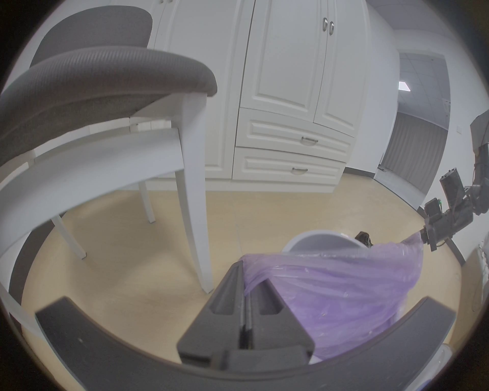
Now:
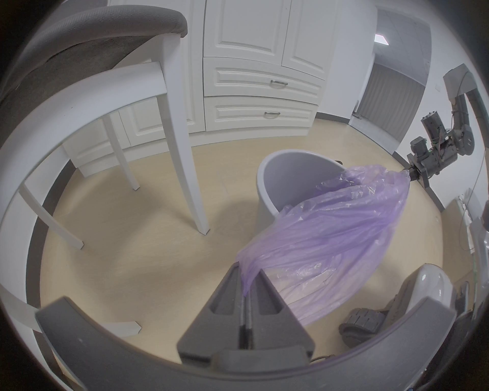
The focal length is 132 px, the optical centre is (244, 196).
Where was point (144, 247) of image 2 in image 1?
[142, 286]
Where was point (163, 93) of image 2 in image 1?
[178, 169]
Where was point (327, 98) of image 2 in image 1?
[354, 153]
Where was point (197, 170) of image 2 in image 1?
[215, 219]
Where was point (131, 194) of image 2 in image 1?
[145, 225]
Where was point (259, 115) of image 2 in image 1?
[287, 170]
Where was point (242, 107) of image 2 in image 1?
[271, 161]
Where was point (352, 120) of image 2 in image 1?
[377, 173]
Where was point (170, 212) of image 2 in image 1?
[177, 259]
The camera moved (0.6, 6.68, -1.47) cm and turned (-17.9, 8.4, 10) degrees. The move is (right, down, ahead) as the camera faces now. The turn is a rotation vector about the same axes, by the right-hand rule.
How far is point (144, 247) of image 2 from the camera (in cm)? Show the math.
In image 1: (142, 286)
Lens distortion: too large to triangulate
Depth ≈ 31.7 cm
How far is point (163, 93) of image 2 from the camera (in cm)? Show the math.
In image 1: (178, 169)
Lens distortion: too large to triangulate
Depth ≈ 10.7 cm
